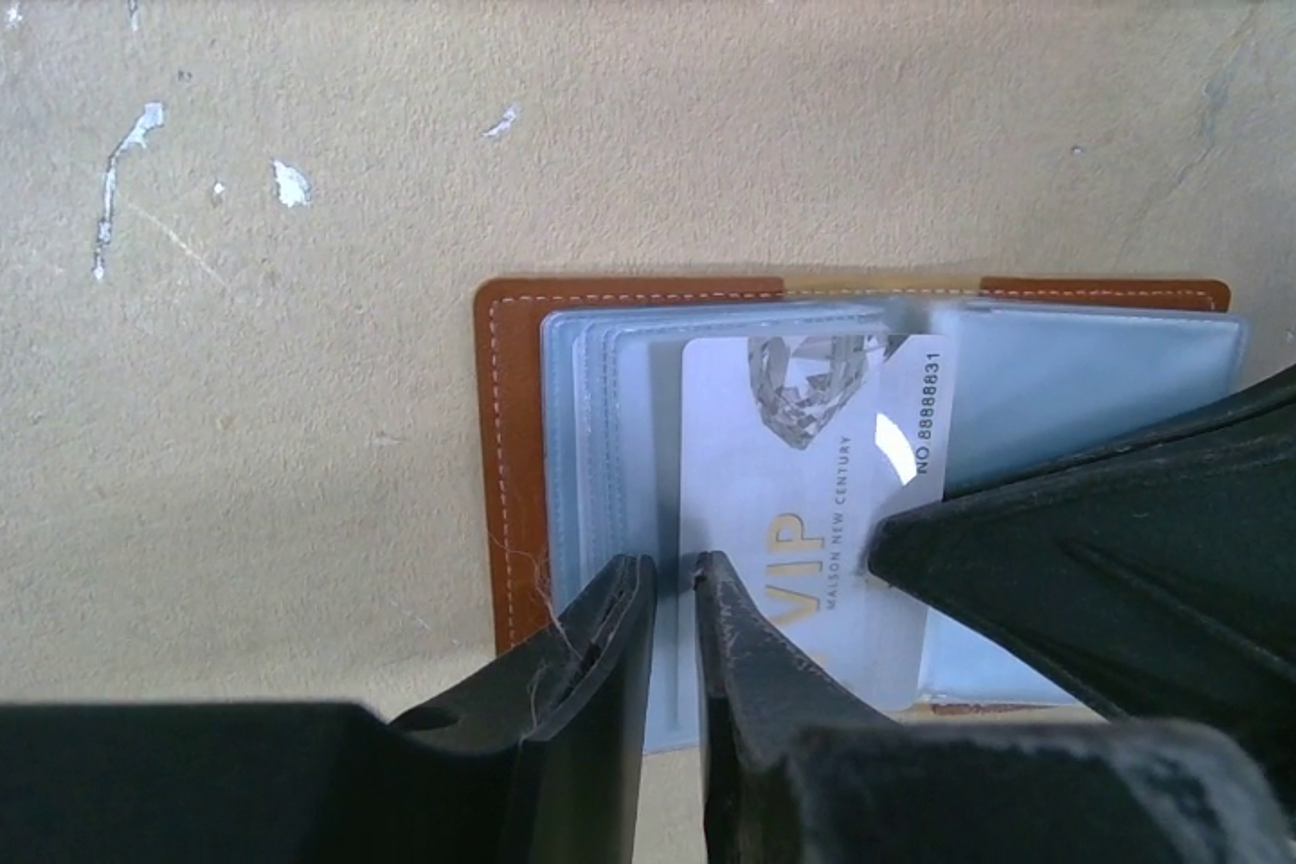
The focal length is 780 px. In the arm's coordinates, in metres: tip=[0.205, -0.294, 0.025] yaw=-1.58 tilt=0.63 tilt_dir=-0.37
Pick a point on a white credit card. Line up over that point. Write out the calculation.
White credit card: at (783, 486)
Spot straight below the gripper: (655, 539)
Gap right in the picture ≈ 0.023 m
Gap up in the picture ≈ 0.015 m
Picture right, in the arm's axes = (cos(yaw), sin(yaw)) = (cos(-1.58), sin(-1.58)) = (-0.009, -1.000)
Picture up, in the arm's axes = (-sin(yaw), cos(yaw)) = (1.000, -0.009)
Move = gap right * picture right + gap up * picture up = 0.023 * (-0.009, -1.000) + 0.015 * (1.000, -0.009) = (0.015, -0.023) m
Goal = tip + move = (0.205, -0.294) + (0.015, -0.023) = (0.220, -0.317) m
Length of the move = sqrt(0.015^2 + (-0.023)^2) = 0.027 m
Lined up before the move (within 0.02 m)? 0.027 >= 0.02, so no
